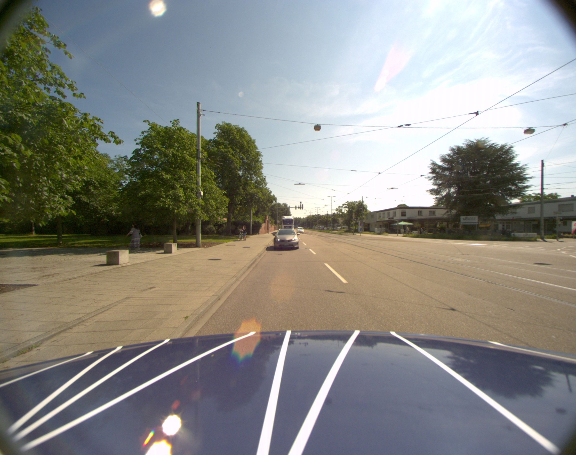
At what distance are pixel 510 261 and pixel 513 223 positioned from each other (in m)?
52.6

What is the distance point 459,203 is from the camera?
39.6 m

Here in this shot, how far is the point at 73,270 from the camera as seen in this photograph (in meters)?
6.91

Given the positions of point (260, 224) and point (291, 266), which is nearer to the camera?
point (291, 266)

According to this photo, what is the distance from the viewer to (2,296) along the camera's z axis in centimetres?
443

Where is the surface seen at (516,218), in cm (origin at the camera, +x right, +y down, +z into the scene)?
(4949, -249, 4396)

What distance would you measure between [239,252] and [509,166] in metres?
46.6

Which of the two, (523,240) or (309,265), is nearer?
(309,265)

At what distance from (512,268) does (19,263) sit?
20.0 meters

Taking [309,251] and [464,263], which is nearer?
[464,263]

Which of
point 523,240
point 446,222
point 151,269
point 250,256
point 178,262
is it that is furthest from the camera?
point 446,222

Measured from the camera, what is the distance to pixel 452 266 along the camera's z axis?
8764 millimetres

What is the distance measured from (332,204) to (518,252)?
43978 mm

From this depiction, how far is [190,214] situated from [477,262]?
661 inches

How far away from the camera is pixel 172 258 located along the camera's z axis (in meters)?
10.2

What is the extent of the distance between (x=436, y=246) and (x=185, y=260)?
754 inches

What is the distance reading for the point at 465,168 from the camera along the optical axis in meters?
38.9

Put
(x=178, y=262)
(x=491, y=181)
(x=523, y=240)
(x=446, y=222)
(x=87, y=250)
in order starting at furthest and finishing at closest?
1. (x=446, y=222)
2. (x=491, y=181)
3. (x=523, y=240)
4. (x=87, y=250)
5. (x=178, y=262)

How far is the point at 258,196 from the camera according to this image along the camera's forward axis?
927 inches

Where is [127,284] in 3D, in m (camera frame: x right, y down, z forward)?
(-4.44, 1.51, 5.57)

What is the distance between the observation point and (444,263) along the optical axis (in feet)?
31.0

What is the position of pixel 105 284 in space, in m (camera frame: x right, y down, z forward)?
(-5.03, 1.49, 5.52)

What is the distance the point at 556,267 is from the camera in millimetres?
8635
